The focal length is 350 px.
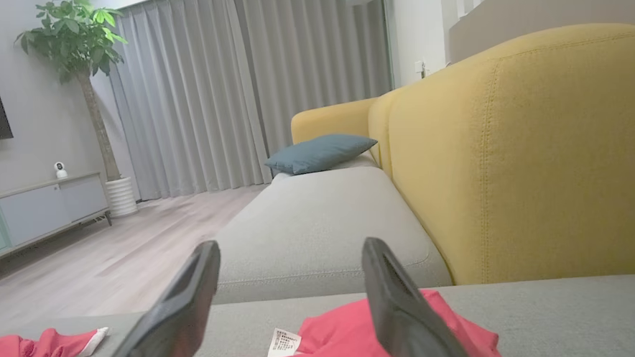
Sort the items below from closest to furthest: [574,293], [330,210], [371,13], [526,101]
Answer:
1. [574,293]
2. [526,101]
3. [330,210]
4. [371,13]

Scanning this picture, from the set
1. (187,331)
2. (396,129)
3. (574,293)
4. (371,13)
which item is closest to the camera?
(187,331)

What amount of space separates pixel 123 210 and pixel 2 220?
1313mm

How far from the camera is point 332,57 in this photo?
3.73 metres

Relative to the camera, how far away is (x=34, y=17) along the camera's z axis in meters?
3.01

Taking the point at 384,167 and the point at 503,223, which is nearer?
the point at 503,223

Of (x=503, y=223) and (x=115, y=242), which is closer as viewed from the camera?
(x=503, y=223)

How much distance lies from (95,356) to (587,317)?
1.761 ft

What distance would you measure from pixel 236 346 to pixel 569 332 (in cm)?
32.7

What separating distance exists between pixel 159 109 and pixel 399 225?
3793 mm

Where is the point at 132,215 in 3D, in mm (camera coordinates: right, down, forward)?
(-1814, 358, 3308)

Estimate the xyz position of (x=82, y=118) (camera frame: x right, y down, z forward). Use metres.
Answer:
(-2.311, -0.603, 3.362)

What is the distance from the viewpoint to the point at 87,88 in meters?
3.23

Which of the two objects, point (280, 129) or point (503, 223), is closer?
point (503, 223)

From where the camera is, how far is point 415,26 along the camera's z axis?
2.37 meters

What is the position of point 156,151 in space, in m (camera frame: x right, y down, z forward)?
(-1.856, -0.312, 4.009)

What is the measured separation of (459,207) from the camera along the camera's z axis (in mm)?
608

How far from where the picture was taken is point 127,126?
13.087 ft

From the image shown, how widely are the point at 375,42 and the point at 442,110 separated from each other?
10.584ft

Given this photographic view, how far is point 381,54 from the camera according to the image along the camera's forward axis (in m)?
3.69

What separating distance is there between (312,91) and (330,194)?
2.82m

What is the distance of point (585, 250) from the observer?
0.53 m

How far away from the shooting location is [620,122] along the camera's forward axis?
0.50 m
